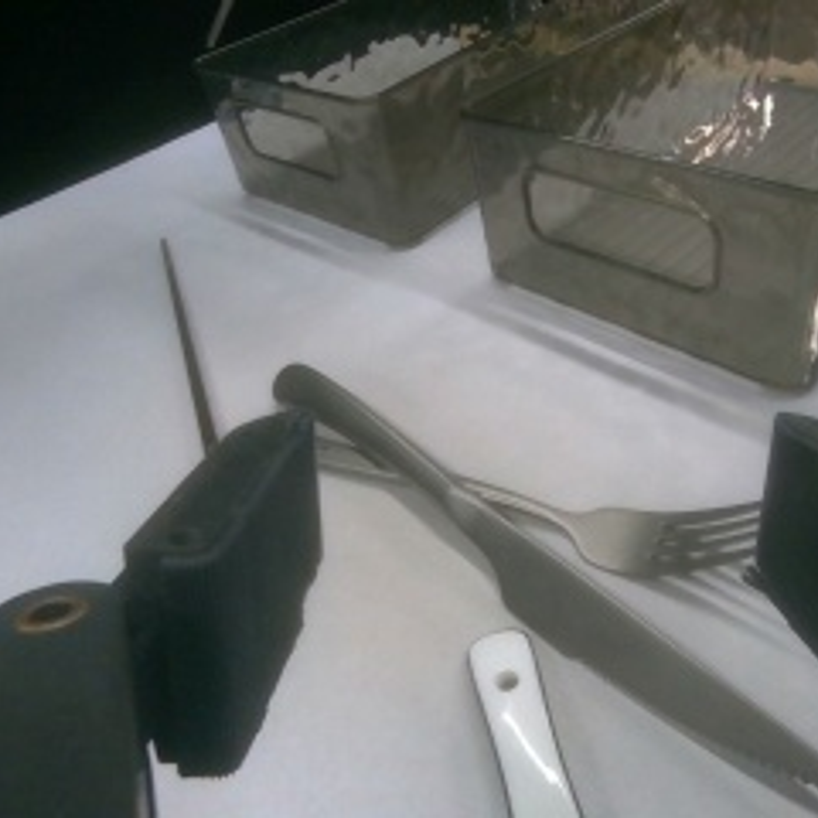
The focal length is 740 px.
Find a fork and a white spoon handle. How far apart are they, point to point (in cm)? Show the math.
Fork: pixel (639, 536), depth ≈ 22.2 cm
White spoon handle: pixel (519, 724), depth ≈ 17.8 cm
Difference in the image plane ≈ 5.4 cm
Depth difference = 22.2 - 17.8 = 4.4 cm
Distance = sqrt(difference in the image plane^2 + depth difference^2) = sqrt(5.4^2 + 4.4^2) = 7.0 cm
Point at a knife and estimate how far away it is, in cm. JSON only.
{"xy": [570, 604], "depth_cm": 20.8}
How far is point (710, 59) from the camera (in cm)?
39.7
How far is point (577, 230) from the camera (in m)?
0.280
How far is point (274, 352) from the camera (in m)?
0.325
